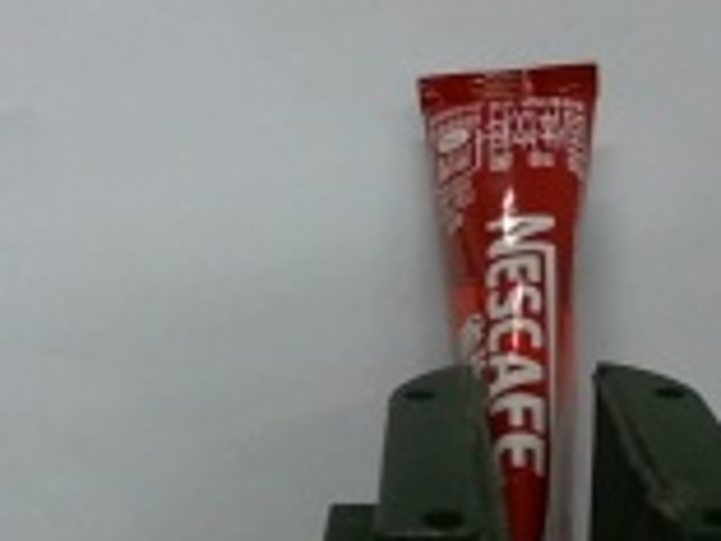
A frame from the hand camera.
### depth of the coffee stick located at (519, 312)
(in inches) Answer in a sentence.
The camera is separated from the coffee stick located at (519, 312) by 4.2 in.

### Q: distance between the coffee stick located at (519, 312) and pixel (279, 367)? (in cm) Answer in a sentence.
Measured in 3D, the distance from the coffee stick located at (519, 312) to pixel (279, 367) is 3.8 cm.

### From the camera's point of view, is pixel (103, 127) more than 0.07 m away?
Yep

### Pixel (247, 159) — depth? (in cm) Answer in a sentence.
From where the picture was taken, pixel (247, 159) is about 15.8 cm away.

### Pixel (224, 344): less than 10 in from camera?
Yep

